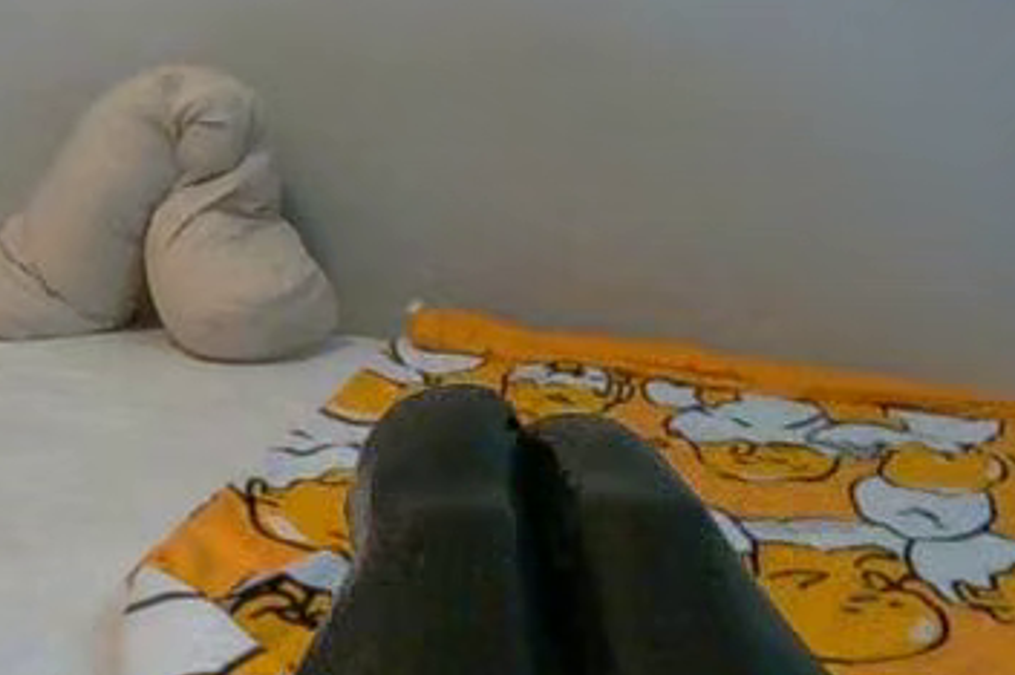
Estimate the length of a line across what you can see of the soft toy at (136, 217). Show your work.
Actual size ≈ 27.5 cm
Opposite edges: (126, 324), (150, 74)
Apparent size = √((150 − 126)² + (324 − 74)²) = 251 px
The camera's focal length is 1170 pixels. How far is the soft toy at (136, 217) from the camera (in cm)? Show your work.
Distance from the camera = focal length × actual size / apparent size = 1170 × 27.5 / 251 = 128.2 cm
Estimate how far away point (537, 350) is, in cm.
120.5
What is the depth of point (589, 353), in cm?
120.0
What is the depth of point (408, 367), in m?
1.15
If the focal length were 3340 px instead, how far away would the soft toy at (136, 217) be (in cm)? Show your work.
Distance from the camera = focal length × actual size / apparent size = 3340 × 27.5 / 251 = 365.9 cm
